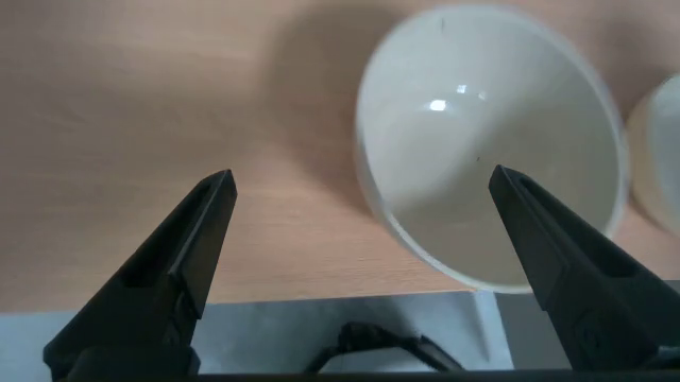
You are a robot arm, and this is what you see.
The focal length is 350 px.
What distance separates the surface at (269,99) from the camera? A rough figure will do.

Approx. 24 centimeters

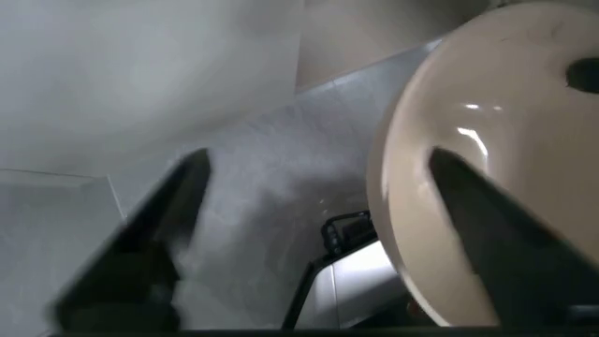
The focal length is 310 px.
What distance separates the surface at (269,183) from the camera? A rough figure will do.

Approx. 67 centimeters

